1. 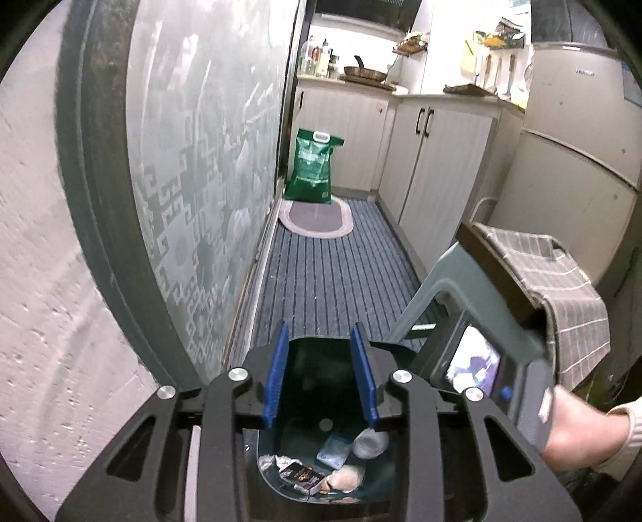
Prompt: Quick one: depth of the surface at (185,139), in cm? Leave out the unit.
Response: 18.8

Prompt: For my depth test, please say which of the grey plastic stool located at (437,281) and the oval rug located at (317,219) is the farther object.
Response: oval rug

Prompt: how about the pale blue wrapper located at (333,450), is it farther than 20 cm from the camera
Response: yes

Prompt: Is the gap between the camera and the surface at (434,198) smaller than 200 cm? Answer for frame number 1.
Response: yes

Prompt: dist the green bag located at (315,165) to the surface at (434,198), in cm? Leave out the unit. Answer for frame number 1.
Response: 71.2

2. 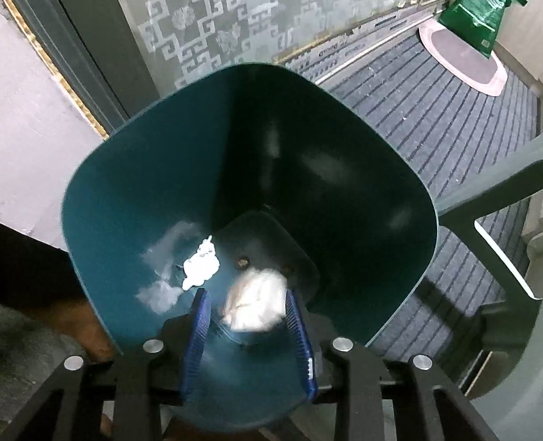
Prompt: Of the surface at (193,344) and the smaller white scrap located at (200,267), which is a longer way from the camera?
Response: smaller white scrap located at (200,267)

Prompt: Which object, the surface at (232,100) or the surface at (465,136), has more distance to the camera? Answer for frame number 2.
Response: surface at (465,136)

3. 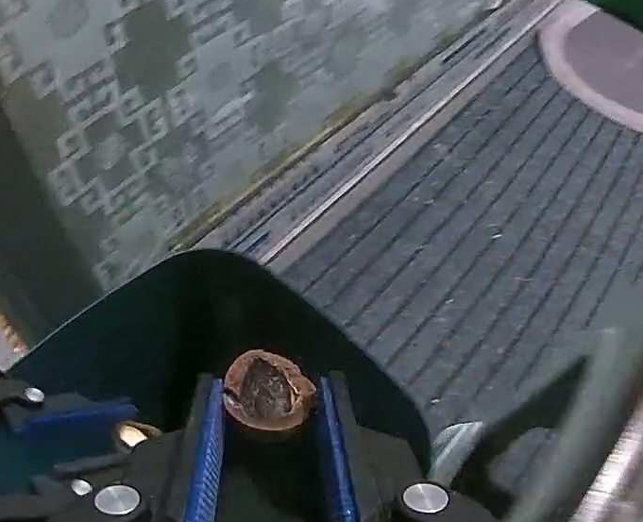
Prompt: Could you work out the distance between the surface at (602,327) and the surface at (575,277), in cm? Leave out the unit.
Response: 48.4

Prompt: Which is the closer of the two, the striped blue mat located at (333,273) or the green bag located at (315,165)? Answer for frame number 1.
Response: striped blue mat

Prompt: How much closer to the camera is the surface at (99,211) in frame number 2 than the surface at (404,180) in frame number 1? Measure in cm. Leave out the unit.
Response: 91.4

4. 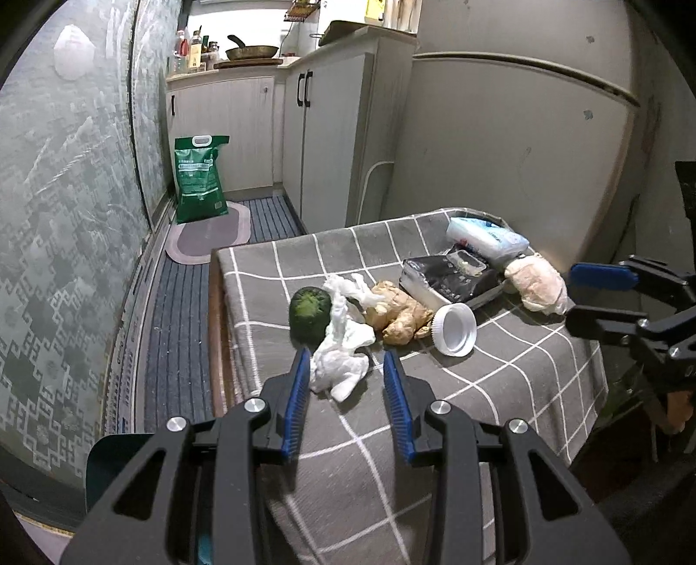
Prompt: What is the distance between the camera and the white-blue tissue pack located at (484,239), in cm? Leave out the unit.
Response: 18.1

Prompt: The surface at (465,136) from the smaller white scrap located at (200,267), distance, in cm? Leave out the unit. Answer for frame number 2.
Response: 69.4

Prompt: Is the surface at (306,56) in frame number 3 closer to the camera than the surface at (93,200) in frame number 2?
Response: no

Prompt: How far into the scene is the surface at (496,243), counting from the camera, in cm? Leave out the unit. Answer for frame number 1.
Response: 24.9

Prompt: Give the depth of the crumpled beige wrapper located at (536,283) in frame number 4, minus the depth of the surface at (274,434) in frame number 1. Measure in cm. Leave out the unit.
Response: -21.0

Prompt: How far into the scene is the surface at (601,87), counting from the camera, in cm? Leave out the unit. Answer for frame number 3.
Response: 94.4

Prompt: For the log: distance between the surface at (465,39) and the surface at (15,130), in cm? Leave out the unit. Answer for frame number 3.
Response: 67.2

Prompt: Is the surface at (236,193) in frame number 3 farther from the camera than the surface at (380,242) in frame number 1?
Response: no

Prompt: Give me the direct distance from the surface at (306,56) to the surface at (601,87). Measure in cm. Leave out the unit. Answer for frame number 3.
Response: 68.7

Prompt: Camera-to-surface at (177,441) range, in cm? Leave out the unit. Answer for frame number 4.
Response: 5.6

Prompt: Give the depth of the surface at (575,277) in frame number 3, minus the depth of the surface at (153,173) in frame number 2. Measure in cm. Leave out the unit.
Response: 47.1

